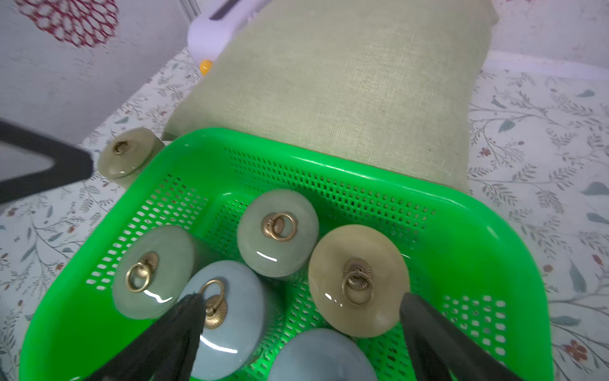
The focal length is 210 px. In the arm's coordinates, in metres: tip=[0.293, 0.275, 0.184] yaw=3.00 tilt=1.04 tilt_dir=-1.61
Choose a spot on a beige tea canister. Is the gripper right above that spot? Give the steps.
Beige tea canister: at (359, 280)
Spot straight below the gripper: (321, 318)
Error right in the image ≈ 0.031 m
Error up in the image ≈ 0.022 m
Image right, in the arm's axes = (cos(yaw), sin(yaw)) = (cos(3.00), sin(3.00)) = (-0.990, 0.141)
Image up, in the arm's axes = (-sin(yaw), cos(yaw)) = (-0.141, -0.990)
Move = error right × image right + error up × image up = 0.031 × (-0.990, 0.141) + 0.022 × (-0.141, -0.990) = (-0.034, -0.017) m
Target = tip + move = (0.293, 0.275) + (-0.034, -0.017) = (0.259, 0.258) m
Length of the move = √((-0.034)² + (-0.017)²) = 0.038 m
Lined up (within 0.02 m)? 0.038 ≥ 0.02, so no
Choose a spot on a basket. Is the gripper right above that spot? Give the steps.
Basket: at (494, 224)
Spot straight below the gripper: (321, 318)
Error right in the image ≈ 0.142 m
Error up in the image ≈ 0.060 m
Image right, in the arm's axes = (cos(yaw), sin(yaw)) = (cos(3.00), sin(3.00)) = (-0.990, 0.141)
Image up, in the arm's axes = (-sin(yaw), cos(yaw)) = (-0.141, -0.990)
Move = error right × image right + error up × image up = 0.142 × (-0.990, 0.141) + 0.060 × (-0.141, -0.990) = (-0.149, -0.039) m
Target = tip + move = (0.293, 0.275) + (-0.149, -0.039) = (0.144, 0.236) m
Length of the move = √((-0.149)² + (-0.039)²) = 0.154 m
Lined up (within 0.02 m)? 0.154 ≥ 0.02, so no
